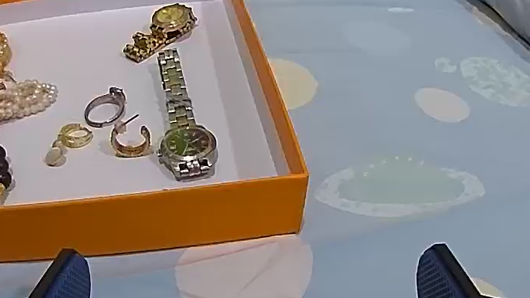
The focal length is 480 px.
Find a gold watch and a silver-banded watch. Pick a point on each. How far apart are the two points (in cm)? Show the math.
Gold watch: pixel (175, 20), depth ~ 27.9 cm
Silver-banded watch: pixel (188, 145), depth ~ 20.6 cm
Gap in the image plane ~ 7.5 cm
Depth gap = 27.9 - 20.6 = 7.3 cm
Total distance = sqrt(gap in the image plane**2 + depth gap**2) = sqrt(7.5**2 + 7.3**2) = 10.5 cm
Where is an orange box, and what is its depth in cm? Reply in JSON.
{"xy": [68, 27], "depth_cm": 29.8}
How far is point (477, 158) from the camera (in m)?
0.212
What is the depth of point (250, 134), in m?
0.223
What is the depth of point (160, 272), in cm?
16.6
